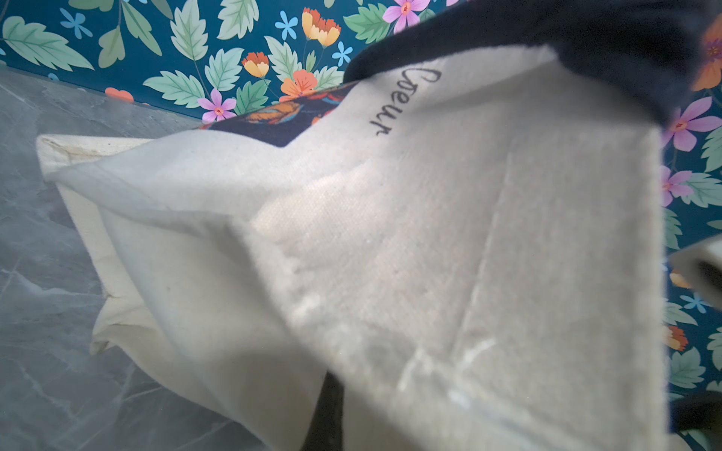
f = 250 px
### Please verify whether the lens is less than 9 centimeters from the point at (216,431).
[A] No [B] Yes
A

### In terms of depth, which comes first from the camera: the point at (178,119) or the point at (56,110)?
[A] the point at (178,119) [B] the point at (56,110)
B

### What's the range from the camera to the point at (405,156)?
[A] 10 centimeters [B] 7 centimeters
B

